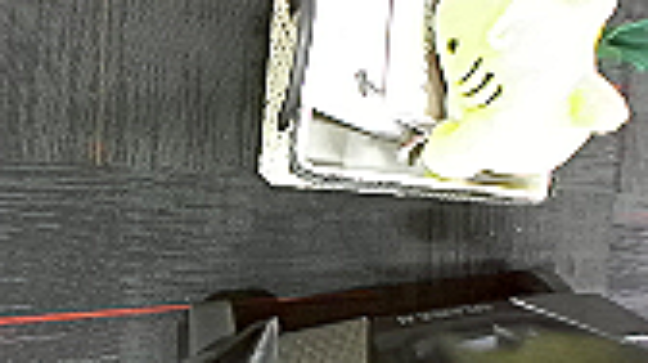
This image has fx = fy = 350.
The actual distance between the basket seen at <279, 125> and the yellow toy seen at <511, 86> is close to 241 mm.
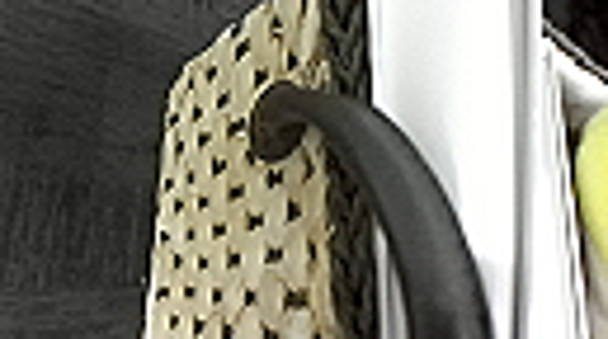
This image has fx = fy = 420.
The actual distance between point <110, 327> and point <49, 228> is close to 171 mm.
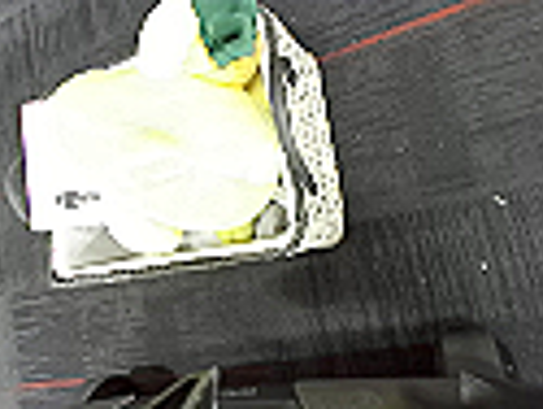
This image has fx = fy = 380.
The actual distance between the pale yellow plush toy seen at <175, 141> and point <36, 311> is close to 684 mm.
